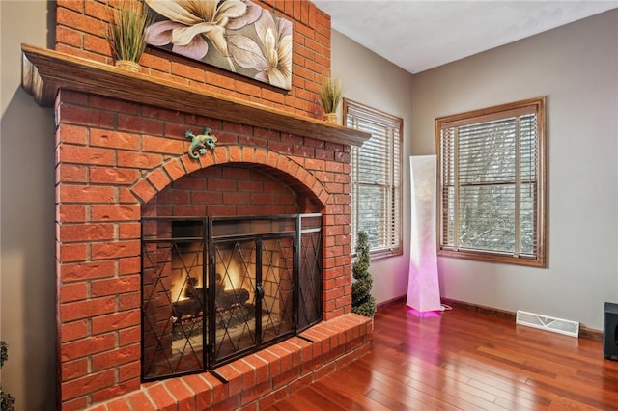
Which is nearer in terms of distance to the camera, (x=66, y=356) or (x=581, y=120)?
(x=66, y=356)

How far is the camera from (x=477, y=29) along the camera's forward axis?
303cm

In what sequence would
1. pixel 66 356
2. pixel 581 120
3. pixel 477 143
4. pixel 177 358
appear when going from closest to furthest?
pixel 66 356
pixel 177 358
pixel 581 120
pixel 477 143

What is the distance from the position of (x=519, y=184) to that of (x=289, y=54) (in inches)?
99.9

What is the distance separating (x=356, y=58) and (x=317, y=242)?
1.94m

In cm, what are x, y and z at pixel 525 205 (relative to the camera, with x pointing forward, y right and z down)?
(323, 212, 0)

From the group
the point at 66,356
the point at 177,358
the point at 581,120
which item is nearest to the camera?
the point at 66,356

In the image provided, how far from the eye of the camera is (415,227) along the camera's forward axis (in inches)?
142

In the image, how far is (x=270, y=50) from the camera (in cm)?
227

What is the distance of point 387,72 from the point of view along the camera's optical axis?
3.66 m

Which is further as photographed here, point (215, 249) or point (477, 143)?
point (477, 143)

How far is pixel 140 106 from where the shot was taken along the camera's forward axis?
5.37 feet

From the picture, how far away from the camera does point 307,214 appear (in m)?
2.41

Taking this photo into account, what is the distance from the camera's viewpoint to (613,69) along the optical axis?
2756mm

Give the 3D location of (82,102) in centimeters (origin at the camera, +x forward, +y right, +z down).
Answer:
(148, -101, -46)

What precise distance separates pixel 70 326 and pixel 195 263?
62 centimetres

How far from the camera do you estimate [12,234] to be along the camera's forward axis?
1573 millimetres

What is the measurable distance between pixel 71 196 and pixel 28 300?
62 centimetres

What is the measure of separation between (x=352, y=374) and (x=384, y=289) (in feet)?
4.89

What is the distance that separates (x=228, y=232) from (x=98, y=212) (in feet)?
2.20

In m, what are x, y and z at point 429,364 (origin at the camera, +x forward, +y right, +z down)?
(2.37, 0.86, 1.14)

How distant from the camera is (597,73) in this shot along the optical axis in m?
2.84
